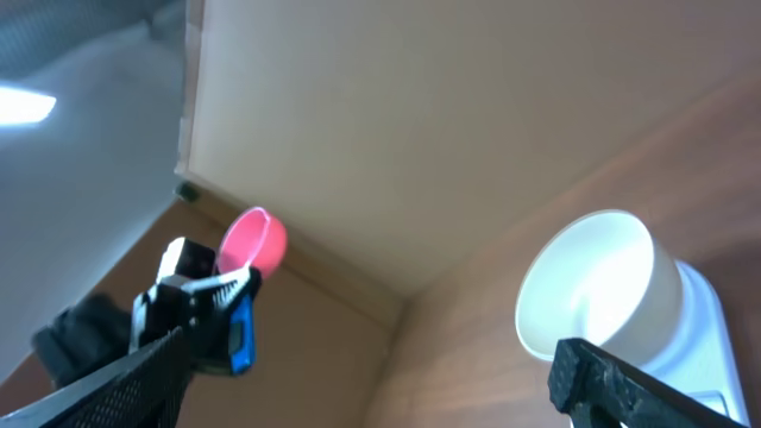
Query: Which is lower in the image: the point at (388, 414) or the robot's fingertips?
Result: The point at (388, 414).
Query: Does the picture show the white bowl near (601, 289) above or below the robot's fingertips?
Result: Above.
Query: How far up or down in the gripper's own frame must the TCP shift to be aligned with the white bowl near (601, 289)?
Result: 18.6 centimeters down.
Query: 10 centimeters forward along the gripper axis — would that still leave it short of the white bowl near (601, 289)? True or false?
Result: True.
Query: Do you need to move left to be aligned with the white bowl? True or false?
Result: False.
